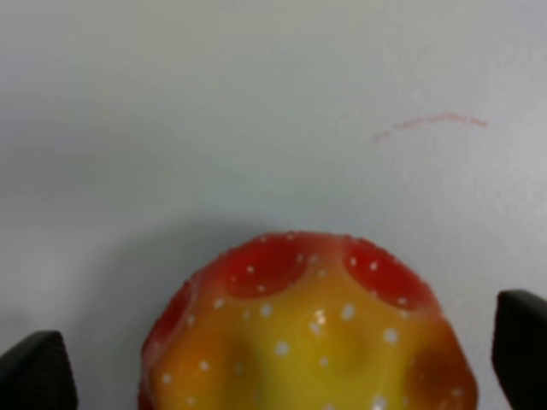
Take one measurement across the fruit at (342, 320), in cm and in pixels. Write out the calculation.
Actual span ≈ 5.4 cm
Opposite edges: (156, 320), (446, 320)
Span in the image = 446 - 156 = 290 px
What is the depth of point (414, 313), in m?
0.086
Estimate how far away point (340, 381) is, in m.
0.076
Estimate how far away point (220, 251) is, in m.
0.136
